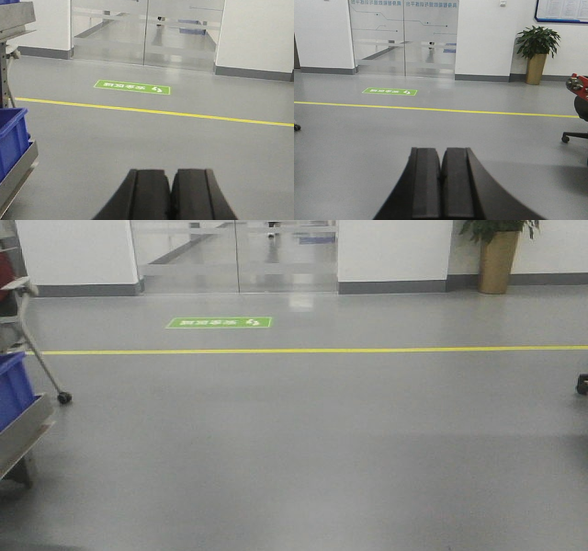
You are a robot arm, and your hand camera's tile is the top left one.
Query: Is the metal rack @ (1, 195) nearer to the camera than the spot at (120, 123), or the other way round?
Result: Going with the metal rack @ (1, 195).
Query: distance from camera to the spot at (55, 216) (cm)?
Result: Its depth is about 147.6 centimeters.
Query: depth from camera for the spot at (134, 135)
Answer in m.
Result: The depth is 2.241 meters.
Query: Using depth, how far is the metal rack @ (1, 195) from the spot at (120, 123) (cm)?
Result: Somewhere around 141.9 centimeters.
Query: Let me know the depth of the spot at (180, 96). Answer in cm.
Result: It's roughly 308.0 centimeters from the lens.
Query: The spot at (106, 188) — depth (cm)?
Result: About 167.5 centimeters.
